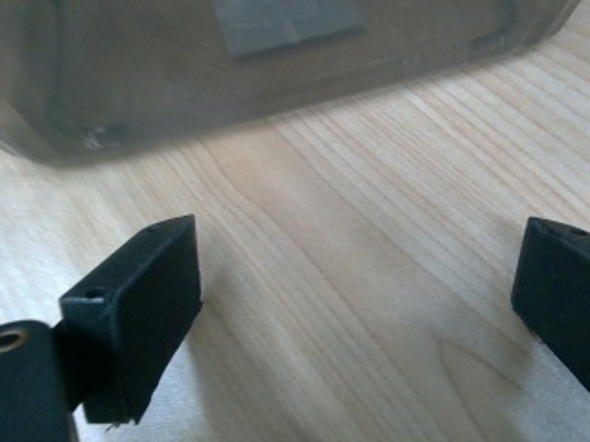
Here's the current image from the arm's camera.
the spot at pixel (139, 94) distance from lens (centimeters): 11
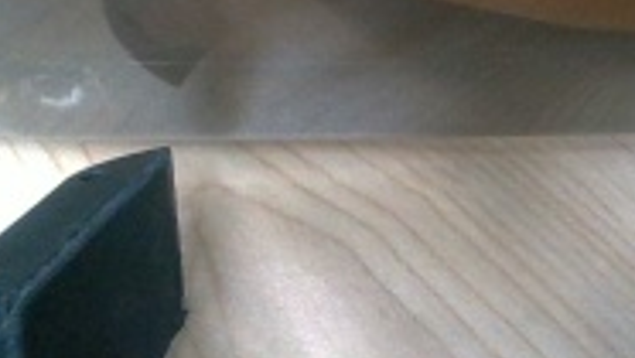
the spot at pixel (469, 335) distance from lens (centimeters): 10
